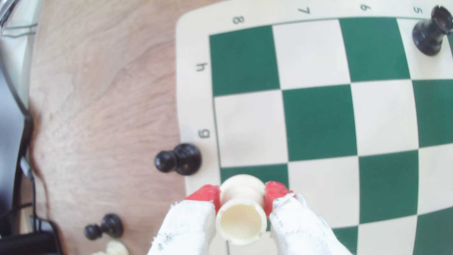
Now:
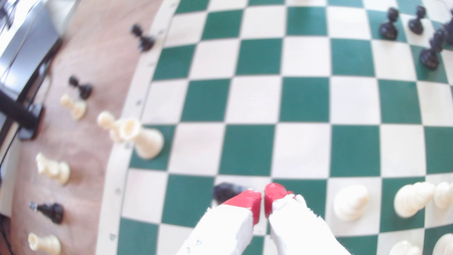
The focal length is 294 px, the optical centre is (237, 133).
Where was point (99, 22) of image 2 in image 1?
[75, 83]
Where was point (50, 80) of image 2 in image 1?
[43, 184]
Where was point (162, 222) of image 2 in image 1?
out of view
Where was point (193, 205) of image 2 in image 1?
out of view
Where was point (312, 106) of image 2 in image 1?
[441, 244]
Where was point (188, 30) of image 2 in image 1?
[262, 127]
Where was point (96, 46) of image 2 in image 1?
[89, 138]
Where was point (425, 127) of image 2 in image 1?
out of view
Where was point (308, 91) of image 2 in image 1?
[440, 227]
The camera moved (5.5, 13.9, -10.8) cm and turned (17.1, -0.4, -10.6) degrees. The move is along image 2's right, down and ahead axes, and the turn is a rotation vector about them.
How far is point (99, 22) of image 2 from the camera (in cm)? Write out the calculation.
Match in image 1: (75, 83)
Lens distortion: too large to triangulate
Estimated depth ≈ 30.6 cm
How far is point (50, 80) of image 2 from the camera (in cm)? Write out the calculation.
Match in image 1: (43, 184)
Lens distortion: too large to triangulate
Estimated depth ≈ 29.3 cm
